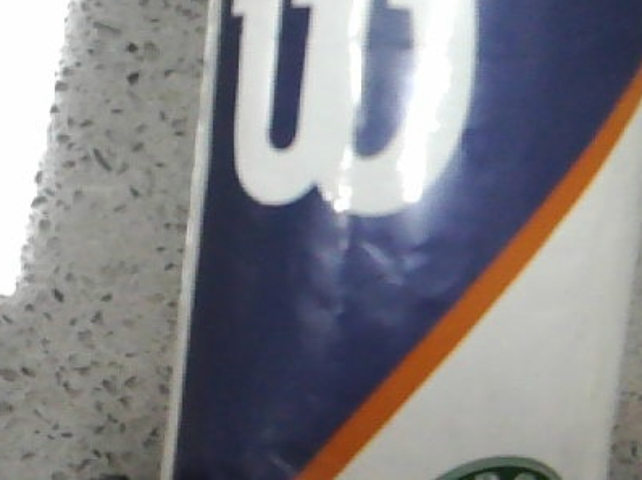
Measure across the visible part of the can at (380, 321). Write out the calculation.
Physical size ≈ 5.4 cm
Edge pixels: (183, 301), (621, 346)
Size in pixels = sqrt((621 - 183)^2 + (346 - 301)^2) = 440 px
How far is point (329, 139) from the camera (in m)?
0.08
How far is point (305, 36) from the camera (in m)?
0.08
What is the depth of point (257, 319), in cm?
8.8
